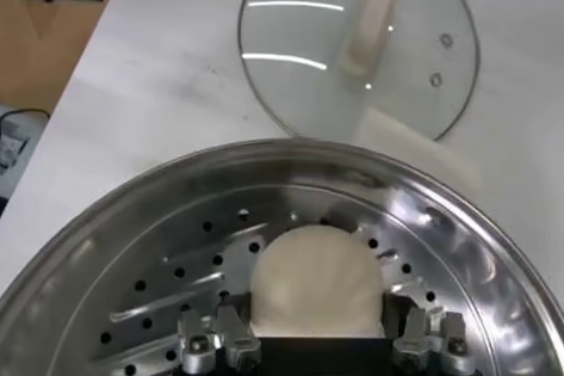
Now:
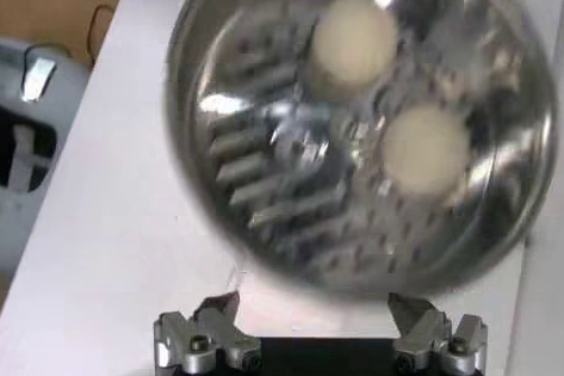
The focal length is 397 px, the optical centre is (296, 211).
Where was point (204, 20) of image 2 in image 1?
[51, 299]
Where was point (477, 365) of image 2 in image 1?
on the gripper
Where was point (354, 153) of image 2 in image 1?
out of view
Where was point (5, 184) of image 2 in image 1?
out of view
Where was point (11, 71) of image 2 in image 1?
out of view
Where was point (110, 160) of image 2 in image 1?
hidden
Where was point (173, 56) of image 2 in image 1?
out of view
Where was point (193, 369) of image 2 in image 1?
on the gripper
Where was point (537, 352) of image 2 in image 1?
out of view
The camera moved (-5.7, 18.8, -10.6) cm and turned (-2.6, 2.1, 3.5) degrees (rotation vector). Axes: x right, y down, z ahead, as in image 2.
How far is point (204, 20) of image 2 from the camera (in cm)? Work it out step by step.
Same point in image 1: (51, 299)
Lens distortion: small
With the camera's turn undone = (51, 299) rotated by (2.6, -2.1, -3.5) degrees = (38, 297)
Parallax in y = 297 − 20 = 277 px
Pixels from centre = 297 − 211 = 86 px
Depth = (focal length × move down − pixels from centre × move ahead) ÷ parallax = (397 × 18.8 − 86 × (-10.6)) ÷ 277 = (7463.6 − (-911.6)) ÷ 277 = 8375.2 ÷ 277 = 30.2 cm
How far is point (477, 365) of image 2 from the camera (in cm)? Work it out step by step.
Same point in image 1: it moves with the camera, so can't triangulate
Estimated depth ≈ 14.9 cm
